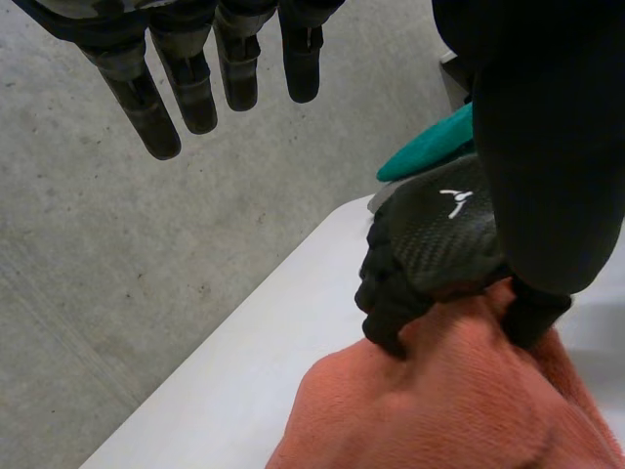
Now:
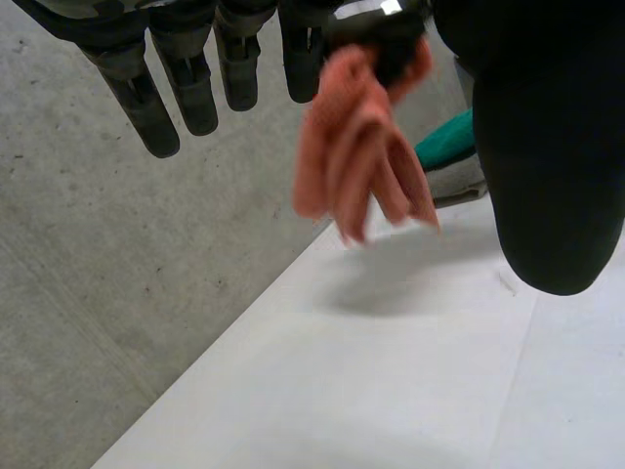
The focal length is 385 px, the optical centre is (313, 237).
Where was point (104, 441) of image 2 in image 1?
[81, 451]
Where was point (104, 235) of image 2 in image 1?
[83, 241]
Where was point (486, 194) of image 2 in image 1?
hidden
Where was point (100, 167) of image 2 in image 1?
[79, 172]
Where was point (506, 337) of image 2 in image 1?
hidden
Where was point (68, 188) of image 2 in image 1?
[46, 193]
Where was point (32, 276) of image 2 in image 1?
[7, 283]
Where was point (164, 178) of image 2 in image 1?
[146, 183]
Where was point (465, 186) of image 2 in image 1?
hidden
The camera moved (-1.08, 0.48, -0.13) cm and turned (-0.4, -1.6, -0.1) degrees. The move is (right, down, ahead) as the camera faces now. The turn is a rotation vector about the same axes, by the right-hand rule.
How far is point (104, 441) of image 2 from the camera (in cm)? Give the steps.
Match in image 1: (81, 451)
Lens distortion: small
With the camera's turn undone = (81, 451) rotated by (0.4, 1.6, 0.1) degrees = (96, 444)
Parallax in x = 96 − 104 = -8 px, too small to triangulate
Depth by eye ≈ 57.5 cm
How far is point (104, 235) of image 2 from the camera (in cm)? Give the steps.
Match in image 1: (83, 241)
Lens distortion: small
With the camera's turn undone = (83, 241) rotated by (0.4, 1.6, 0.1) degrees = (97, 238)
Parallax in x = 97 − 104 = -7 px, too small to triangulate
Depth by eye ≈ 62.2 cm
